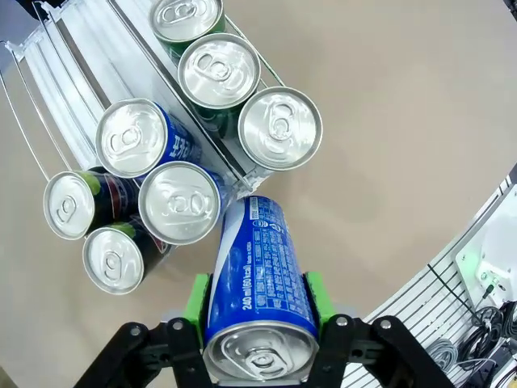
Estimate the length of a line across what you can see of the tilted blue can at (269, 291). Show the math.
Physical span ~ 4.3 cm
Opposite edges: (210, 291), (306, 291)
Span in the image = 306 - 210 = 96 px
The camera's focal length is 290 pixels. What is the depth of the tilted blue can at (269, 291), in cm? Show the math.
Depth = focal length * physical span / span in the image = 290 * 4.3 / 96 = 13.0 cm
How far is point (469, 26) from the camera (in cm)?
31.3
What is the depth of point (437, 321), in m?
0.50
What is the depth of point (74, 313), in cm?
32.3
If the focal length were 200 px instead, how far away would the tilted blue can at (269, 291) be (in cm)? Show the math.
Depth = focal length * physical span / span in the image = 200 * 4.3 / 96 = 9.0 cm
